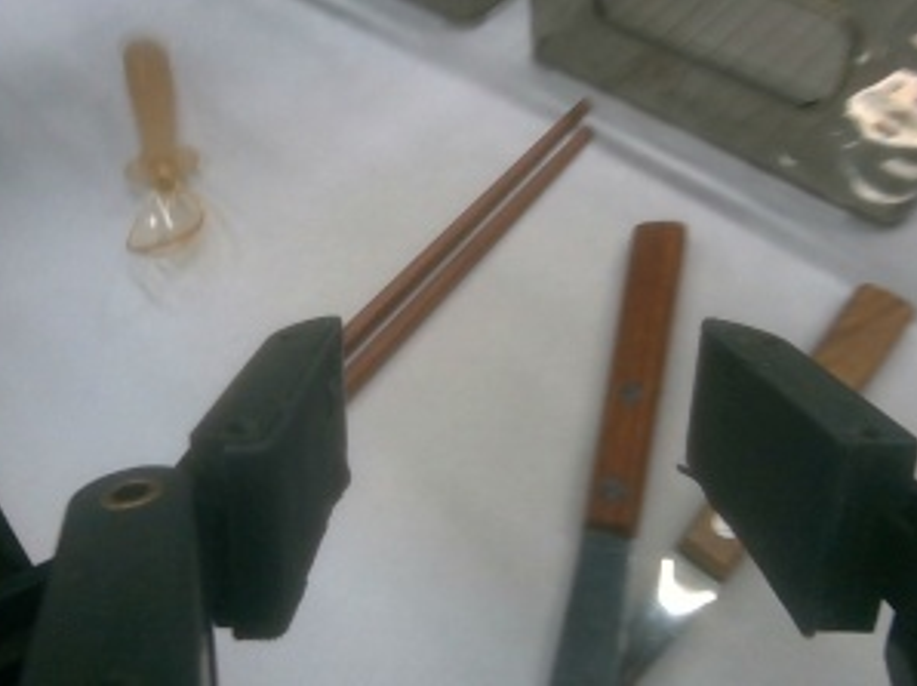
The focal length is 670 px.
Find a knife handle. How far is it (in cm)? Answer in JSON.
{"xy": [641, 339], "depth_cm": 18.6}
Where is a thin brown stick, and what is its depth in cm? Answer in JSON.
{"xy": [364, 361], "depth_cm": 20.4}
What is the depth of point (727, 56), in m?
0.205
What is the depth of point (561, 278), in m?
0.213
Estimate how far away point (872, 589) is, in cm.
7.0
